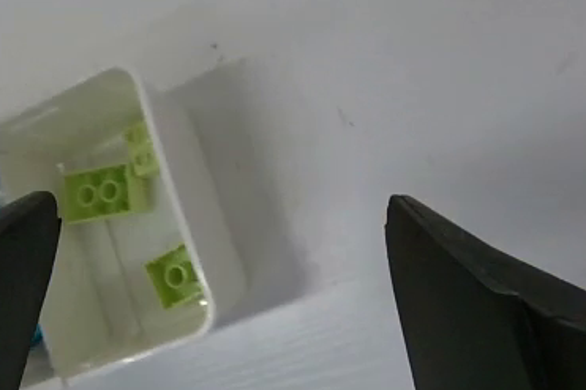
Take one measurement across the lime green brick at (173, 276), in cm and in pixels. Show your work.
True size ≈ 2.9 cm
Edges: (164, 255), (184, 302)
Size in pixels = √((184 - 164)² + (302 - 255)²) = 51 px
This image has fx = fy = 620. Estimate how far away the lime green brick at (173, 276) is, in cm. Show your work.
Depth = focal length · true size / size in pixels = 620 · 2.9 / 51 = 35.3 cm
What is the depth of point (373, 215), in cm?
34.9
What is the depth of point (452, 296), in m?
0.10
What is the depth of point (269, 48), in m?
0.38
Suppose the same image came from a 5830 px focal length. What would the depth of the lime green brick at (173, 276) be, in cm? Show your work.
Depth = focal length · true size / size in pixels = 5830 · 2.9 / 51 = 331.5 cm
